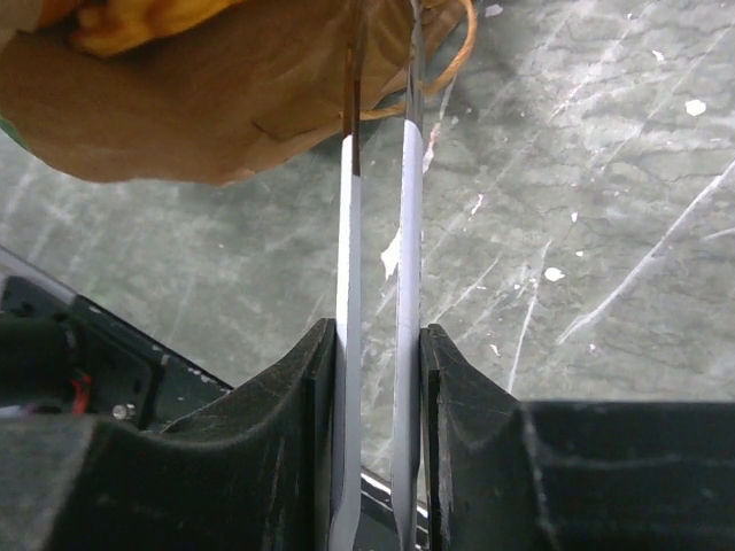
viewer distance to the spot at 602,364 (cm) = 21.9
closer one (the spot at 557,358, the spot at 49,191) = spot at 557,358
the spot at 730,227 distance from lens (cm) = 19.7
